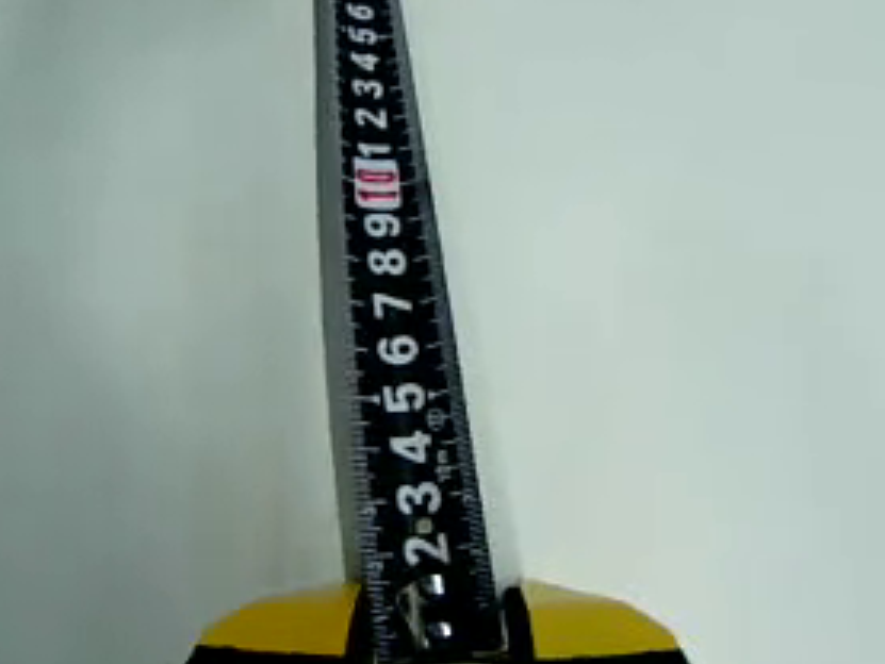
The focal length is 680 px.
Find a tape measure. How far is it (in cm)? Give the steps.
Pixel: (397, 387)
Endpoints: (330, 283), (440, 264)
Size in the image = √((440 − 330)² + (283 − 264)²) = 112 px
Physical size ≈ 2.4 cm
Distance = focal length × physical size ÷ size in the image = 680 × 2.4 ÷ 112 = 14.6 cm
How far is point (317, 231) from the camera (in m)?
0.159
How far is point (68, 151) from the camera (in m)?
0.171
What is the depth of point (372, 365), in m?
0.136
